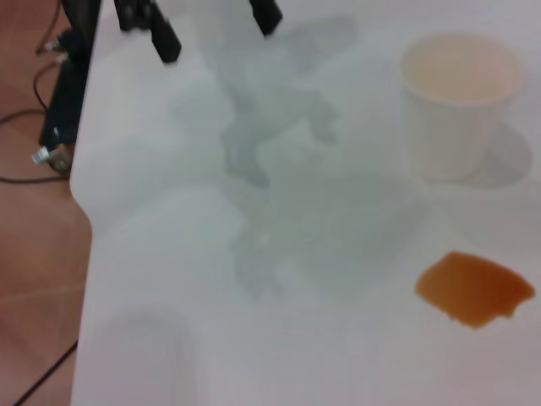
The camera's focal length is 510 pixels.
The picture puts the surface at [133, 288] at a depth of 13.9 inches.
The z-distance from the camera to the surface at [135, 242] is 14.9 inches.
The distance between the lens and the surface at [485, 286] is 12.9 inches.
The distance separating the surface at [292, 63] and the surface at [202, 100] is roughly 3.6 inches.
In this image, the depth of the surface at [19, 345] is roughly 48.8 inches.
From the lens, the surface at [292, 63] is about 19.0 inches away.
